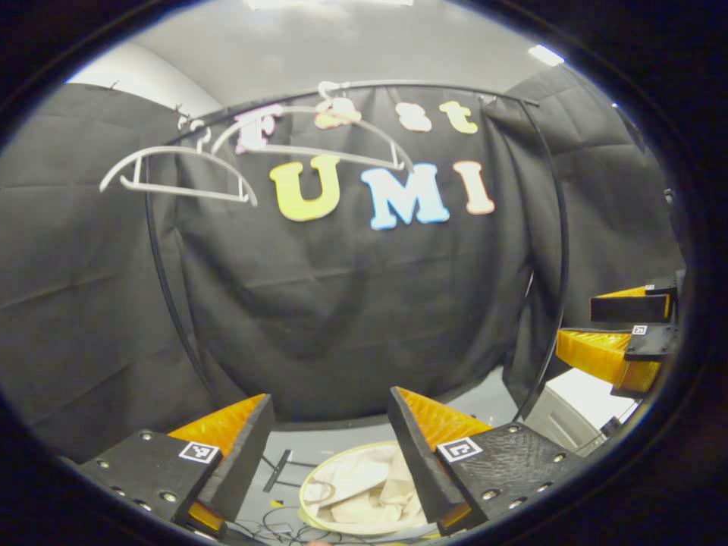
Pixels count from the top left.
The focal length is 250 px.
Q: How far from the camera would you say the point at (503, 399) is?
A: That's 110.3 centimetres.
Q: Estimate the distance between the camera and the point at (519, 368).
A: Its depth is about 113.8 centimetres.
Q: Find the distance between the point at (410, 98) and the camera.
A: Looks like 93.8 centimetres.
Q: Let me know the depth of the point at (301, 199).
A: That's 93.5 centimetres.
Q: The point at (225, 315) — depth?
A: It's about 86.8 centimetres away.
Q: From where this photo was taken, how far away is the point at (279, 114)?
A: About 93.7 centimetres from the camera.
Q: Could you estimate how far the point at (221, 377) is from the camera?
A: Roughly 87.6 centimetres.
